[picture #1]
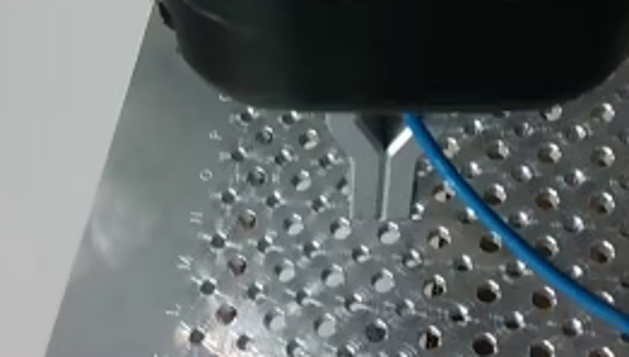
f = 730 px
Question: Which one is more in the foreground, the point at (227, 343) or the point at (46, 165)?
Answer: point at (227, 343)

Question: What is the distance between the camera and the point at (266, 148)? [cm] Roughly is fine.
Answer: 32

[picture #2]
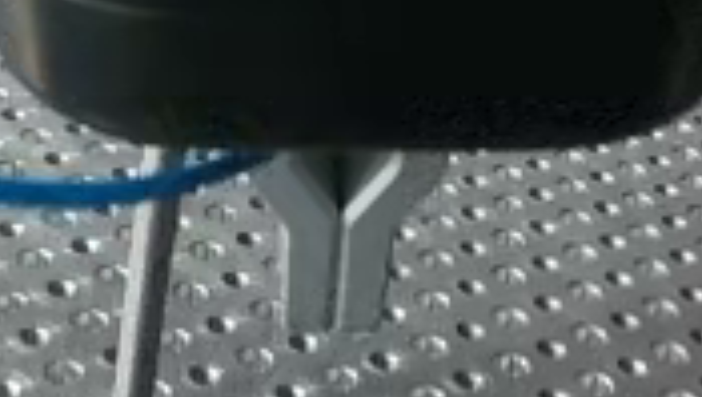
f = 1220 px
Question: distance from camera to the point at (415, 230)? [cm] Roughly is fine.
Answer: 35

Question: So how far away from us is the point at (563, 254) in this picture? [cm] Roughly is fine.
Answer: 35

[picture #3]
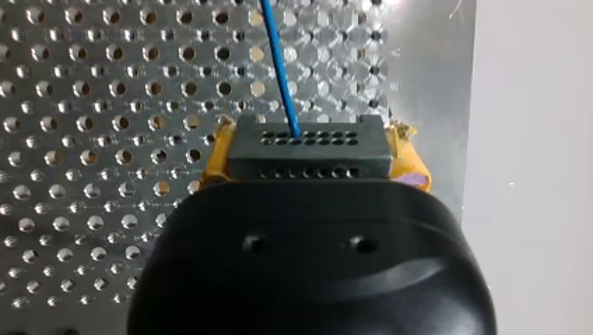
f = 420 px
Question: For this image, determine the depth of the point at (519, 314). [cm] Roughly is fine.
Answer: 31

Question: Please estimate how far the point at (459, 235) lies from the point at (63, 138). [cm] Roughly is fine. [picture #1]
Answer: 19

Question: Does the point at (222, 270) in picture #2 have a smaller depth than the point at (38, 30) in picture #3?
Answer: No.

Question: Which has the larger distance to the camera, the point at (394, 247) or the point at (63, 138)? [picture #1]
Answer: point at (63, 138)

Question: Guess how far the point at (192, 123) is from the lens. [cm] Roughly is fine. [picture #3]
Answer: 25

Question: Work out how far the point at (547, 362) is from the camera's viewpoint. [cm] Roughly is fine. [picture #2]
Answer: 30

